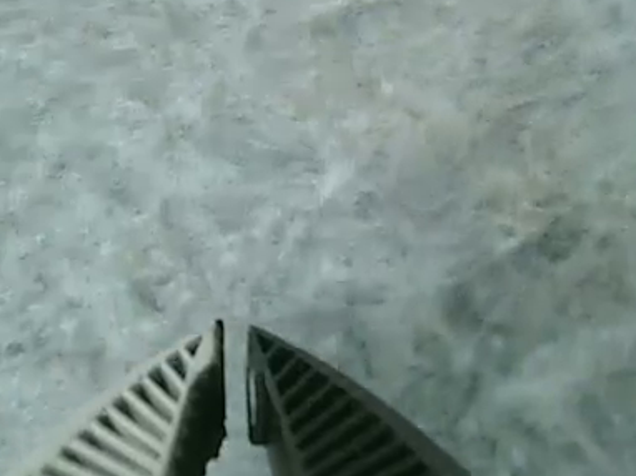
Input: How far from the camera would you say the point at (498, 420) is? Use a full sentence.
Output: In this image, the depth of the point at (498, 420) is roughly 14.3 centimetres.
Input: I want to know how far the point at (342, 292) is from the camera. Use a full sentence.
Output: The point at (342, 292) sits 15.1 centimetres from the camera.
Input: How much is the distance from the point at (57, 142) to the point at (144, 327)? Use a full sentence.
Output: A string stretched from the point at (57, 142) to the point at (144, 327) would measure 4.6 centimetres.
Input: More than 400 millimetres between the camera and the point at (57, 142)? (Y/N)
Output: N.
